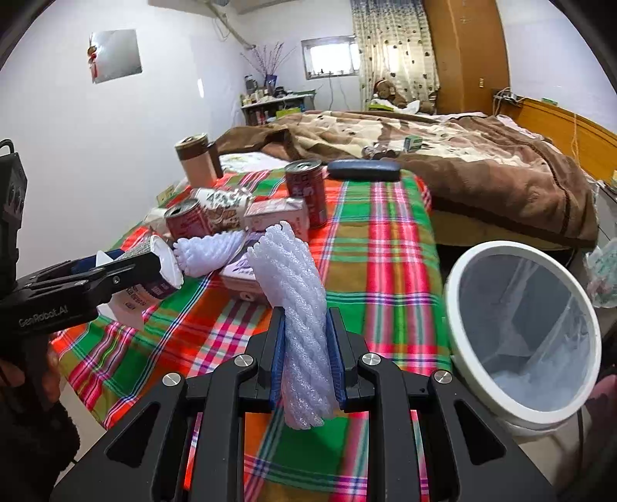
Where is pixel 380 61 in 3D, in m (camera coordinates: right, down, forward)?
(0.842, -2.077, 1.803)

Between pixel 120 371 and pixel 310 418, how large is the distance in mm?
216

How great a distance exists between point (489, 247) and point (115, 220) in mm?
1534

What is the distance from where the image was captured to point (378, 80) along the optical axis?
195.0cm

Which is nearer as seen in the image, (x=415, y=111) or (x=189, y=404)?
(x=189, y=404)

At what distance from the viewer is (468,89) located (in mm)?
1223

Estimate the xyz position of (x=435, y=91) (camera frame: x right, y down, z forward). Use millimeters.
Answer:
(1437, -1770, 1788)

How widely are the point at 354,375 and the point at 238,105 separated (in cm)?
267.0

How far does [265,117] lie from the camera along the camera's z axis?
2.283m

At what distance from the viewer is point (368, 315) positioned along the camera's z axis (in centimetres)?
19.9

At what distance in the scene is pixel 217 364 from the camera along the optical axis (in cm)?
17.8

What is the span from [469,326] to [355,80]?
9.051 ft

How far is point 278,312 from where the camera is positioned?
0.104 m

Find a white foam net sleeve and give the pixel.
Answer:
[297,309]

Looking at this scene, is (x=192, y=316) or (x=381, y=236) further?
(x=381, y=236)

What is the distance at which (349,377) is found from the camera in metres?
0.070

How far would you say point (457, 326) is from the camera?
16.6 centimetres

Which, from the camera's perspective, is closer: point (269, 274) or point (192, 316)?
point (269, 274)
